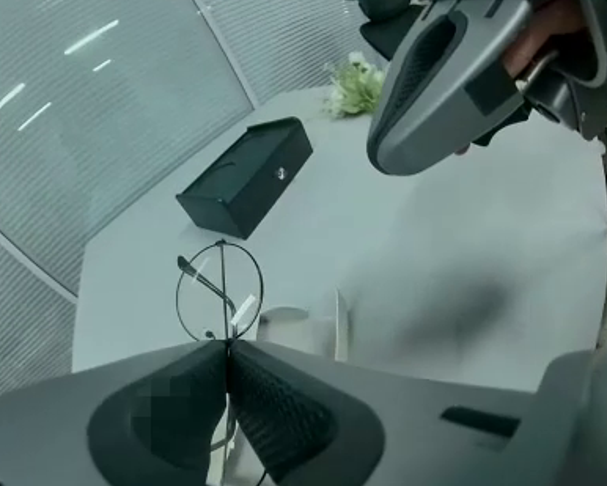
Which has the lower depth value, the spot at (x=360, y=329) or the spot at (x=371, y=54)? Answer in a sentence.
Between the spot at (x=360, y=329) and the spot at (x=371, y=54), the one closer to the camera is the spot at (x=360, y=329).
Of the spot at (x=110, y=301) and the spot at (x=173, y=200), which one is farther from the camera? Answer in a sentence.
Between the spot at (x=173, y=200) and the spot at (x=110, y=301), the one lying at greater depth is the spot at (x=173, y=200).
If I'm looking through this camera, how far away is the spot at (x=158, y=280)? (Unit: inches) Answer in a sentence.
The spot at (x=158, y=280) appears at a camera distance of 14.5 inches.
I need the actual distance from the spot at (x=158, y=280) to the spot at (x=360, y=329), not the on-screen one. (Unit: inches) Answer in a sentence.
The spot at (x=158, y=280) and the spot at (x=360, y=329) are 13.3 inches apart.
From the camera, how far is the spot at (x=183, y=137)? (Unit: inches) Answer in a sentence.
In this image, the depth of the spot at (x=183, y=137) is roughly 30.3 inches.
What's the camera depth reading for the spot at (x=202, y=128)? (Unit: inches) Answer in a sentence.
From the lens, the spot at (x=202, y=128) is about 31.9 inches away.
